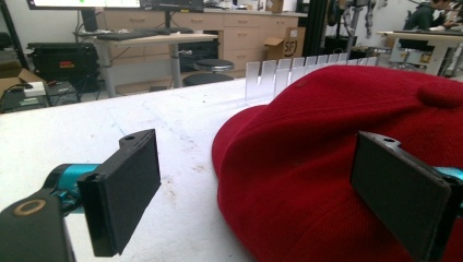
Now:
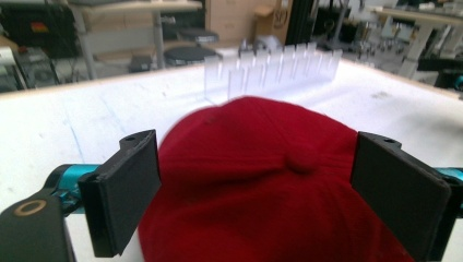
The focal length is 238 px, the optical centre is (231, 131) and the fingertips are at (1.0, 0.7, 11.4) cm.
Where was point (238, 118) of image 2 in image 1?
[339, 75]
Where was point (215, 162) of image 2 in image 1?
[329, 112]
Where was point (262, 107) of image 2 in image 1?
[359, 68]
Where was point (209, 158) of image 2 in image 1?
[320, 110]
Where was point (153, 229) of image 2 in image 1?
[253, 198]
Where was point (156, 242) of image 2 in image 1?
[262, 211]
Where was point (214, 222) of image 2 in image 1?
[340, 174]
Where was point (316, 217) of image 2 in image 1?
out of view
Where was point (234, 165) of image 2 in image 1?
[354, 111]
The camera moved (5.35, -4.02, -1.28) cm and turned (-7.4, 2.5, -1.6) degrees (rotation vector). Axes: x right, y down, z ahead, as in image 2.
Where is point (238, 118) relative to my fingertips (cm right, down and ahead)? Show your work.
Match in image 1: (339, 75)
Lens distortion: small
Without the rotation = (339, 75) rotated by (7.4, -2.5, 1.6) degrees = (333, 46)
Shift in x = 333 - 238 = 95 px
Pixels from centre = 333 - 231 = 102 px
Depth = (focal length · move right - pixels from centre · move ahead) / shift = (238 · 5.35 - 102 · (-1.28)) / 95 = (1273.3 - (-130.56)) / 95 = 1403.86 / 95 = 14.8 cm
Right of the camera = (x - centre x) · depth / focal length = (238 - 231) · 14.8 / 238 = 0.4 cm
Down from the camera = (y - centre y) · depth / focal length = (118 - 131) · 14.8 / 238 = -0.8 cm
From the fingertips = (right, down, depth) - fingertips = (0.4, -0.8, 14.8) - (1.0, 0.7, 11.4) = (-0.6, -1.5, 3.4) cm
If I closed now, would that point be between the fingertips? no
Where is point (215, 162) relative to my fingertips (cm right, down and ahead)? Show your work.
Match in image 1: (329, 112)
Lens distortion: small
Without the rotation = (329, 112) rotated by (7.4, -2.5, 1.6) degrees = (320, 84)
Shift in x = 320 - 215 = 105 px
Pixels from centre = 320 - 231 = 89 px
Depth = (focal length · move right - pixels from centre · move ahead) / shift = (238 · 5.35 - 89 · (-1.28)) / 105 = (1273.3 - (-113.92)) / 105 = 1387.22 / 105 = 13.2 cm
Right of the camera = (x - centre x) · depth / focal length = (215 - 231) · 13.2 / 238 = -0.9 cm
Down from the camera = (y - centre y) · depth / focal length = (162 - 131) · 13.2 / 238 = 1.7 cm
From the fingertips = (right, down, depth) - fingertips = (-0.9, 1.7, 13.2) - (1.0, 0.7, 11.4) = (-1.9, 1.0, 1.8) cm
If I closed now, would that point be between the fingertips? maybe
